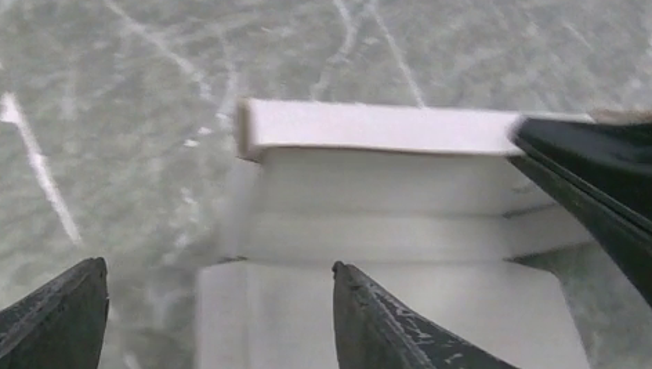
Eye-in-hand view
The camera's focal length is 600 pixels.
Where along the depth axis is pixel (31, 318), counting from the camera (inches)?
3.8 in
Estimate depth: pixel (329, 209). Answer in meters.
0.248 m
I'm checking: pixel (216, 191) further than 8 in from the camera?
yes
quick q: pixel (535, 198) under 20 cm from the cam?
no
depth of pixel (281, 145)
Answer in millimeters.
191 mm
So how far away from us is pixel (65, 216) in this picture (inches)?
9.8 in
